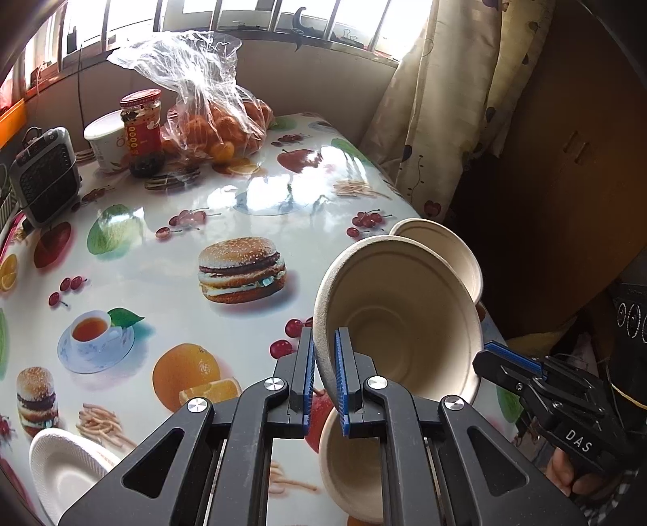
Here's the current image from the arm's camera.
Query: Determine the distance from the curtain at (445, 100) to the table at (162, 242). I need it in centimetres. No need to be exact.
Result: 57
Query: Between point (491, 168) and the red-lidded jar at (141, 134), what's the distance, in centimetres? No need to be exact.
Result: 104
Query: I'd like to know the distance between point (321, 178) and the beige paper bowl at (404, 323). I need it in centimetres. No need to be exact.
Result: 29
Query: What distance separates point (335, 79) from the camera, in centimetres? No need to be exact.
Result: 52
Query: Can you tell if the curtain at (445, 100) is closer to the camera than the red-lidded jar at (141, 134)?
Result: no
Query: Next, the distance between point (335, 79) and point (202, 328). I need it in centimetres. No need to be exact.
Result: 66
